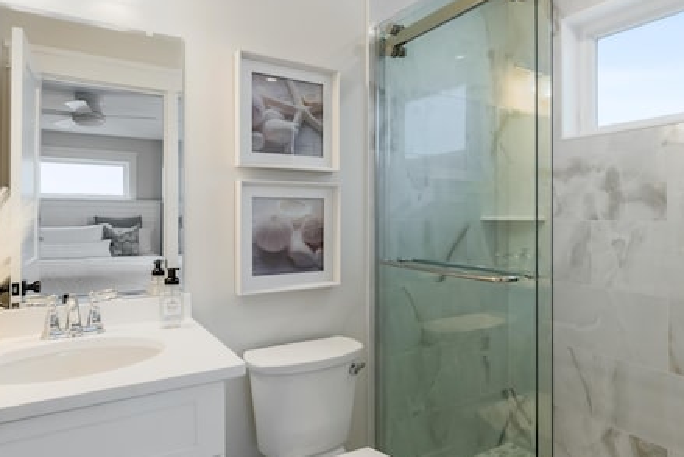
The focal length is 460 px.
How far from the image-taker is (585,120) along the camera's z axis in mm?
2150

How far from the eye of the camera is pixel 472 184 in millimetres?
1675

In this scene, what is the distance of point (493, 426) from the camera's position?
1642mm

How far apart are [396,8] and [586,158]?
3.61 ft

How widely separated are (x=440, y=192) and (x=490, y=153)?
282mm

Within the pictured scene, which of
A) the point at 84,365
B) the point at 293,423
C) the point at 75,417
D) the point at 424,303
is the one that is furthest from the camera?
the point at 424,303

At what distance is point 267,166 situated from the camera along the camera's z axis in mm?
1697

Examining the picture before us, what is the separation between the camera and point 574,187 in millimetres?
2118

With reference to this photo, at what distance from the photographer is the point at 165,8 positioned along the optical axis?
1.53m

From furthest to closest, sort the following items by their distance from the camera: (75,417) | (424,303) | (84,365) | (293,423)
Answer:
1. (424,303)
2. (293,423)
3. (84,365)
4. (75,417)

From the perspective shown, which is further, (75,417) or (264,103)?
(264,103)

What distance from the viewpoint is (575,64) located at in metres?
2.17

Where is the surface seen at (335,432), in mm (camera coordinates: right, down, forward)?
(-20, 729, 1671)

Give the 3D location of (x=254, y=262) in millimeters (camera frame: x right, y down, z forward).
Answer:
(-320, 124, 1707)

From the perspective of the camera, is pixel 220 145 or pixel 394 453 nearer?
pixel 220 145

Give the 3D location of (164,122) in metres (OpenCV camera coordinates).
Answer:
(-0.59, -0.36, 1.54)

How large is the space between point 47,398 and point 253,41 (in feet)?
4.23

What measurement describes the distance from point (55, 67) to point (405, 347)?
161cm

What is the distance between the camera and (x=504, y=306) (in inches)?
61.4

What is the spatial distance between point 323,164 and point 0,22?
1.09m

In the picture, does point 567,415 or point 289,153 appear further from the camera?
point 567,415

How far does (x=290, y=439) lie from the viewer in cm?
158

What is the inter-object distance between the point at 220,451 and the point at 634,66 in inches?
86.1
